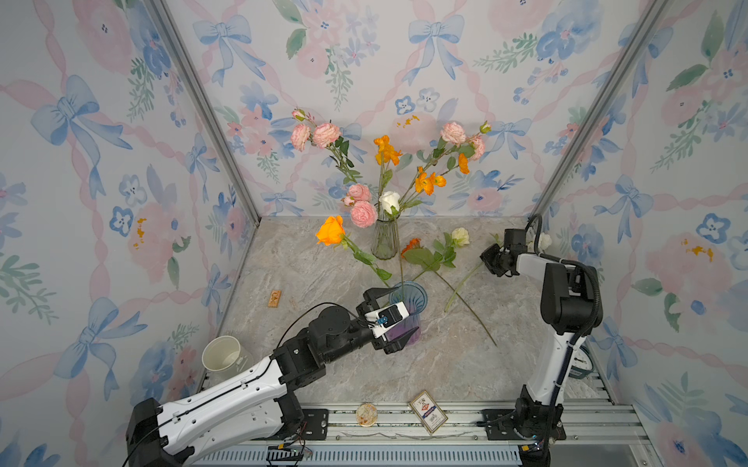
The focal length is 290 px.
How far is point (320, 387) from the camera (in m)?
0.819
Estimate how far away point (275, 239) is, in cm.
116.1
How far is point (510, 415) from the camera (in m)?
0.768
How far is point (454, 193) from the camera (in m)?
1.179
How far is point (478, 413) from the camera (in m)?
0.790
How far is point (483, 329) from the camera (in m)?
0.928
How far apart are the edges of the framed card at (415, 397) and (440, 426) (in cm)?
8.9
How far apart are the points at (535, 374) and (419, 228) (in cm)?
68.5
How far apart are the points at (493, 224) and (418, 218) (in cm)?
31.4
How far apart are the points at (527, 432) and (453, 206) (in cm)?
82.3
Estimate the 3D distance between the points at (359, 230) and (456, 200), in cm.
41.9
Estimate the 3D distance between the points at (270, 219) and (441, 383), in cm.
92.2
